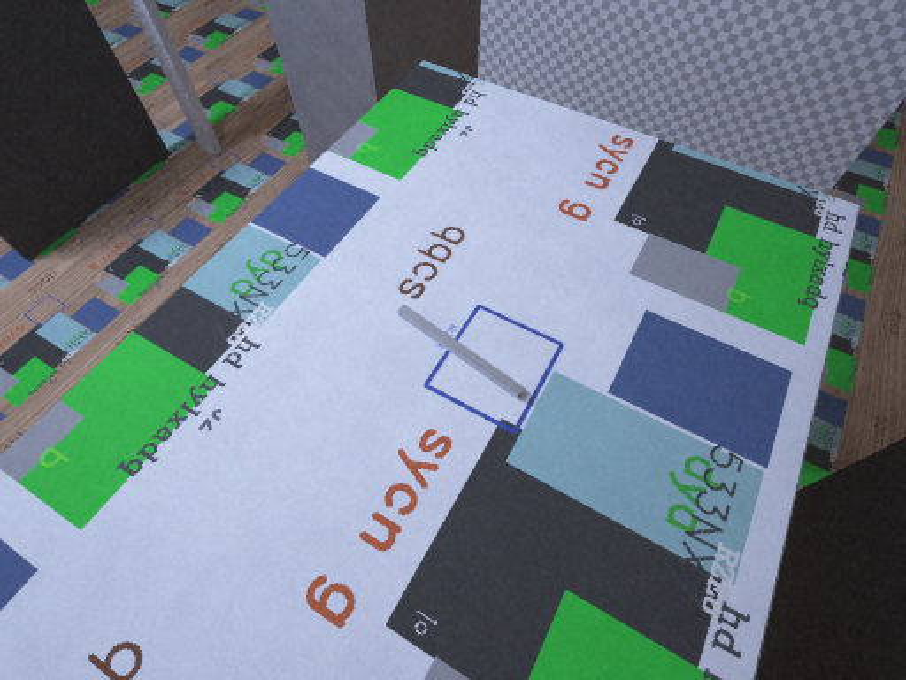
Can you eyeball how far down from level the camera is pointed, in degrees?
58
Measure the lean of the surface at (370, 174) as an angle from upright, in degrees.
90
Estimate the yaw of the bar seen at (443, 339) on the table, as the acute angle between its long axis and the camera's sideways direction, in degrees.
39
